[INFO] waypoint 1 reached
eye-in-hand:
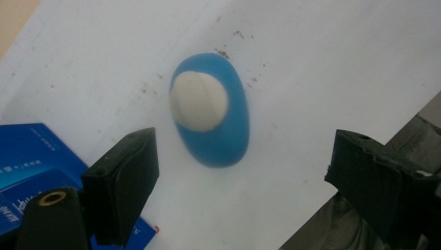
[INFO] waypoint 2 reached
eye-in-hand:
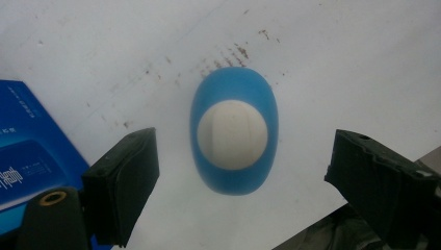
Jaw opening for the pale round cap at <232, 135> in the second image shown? 33 mm
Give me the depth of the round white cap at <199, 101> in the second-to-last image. 121 mm
